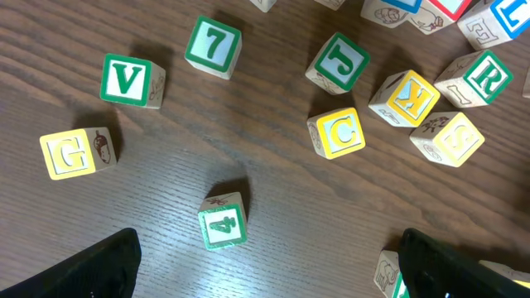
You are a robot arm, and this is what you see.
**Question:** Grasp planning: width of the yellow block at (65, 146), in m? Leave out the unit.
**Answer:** 0.031

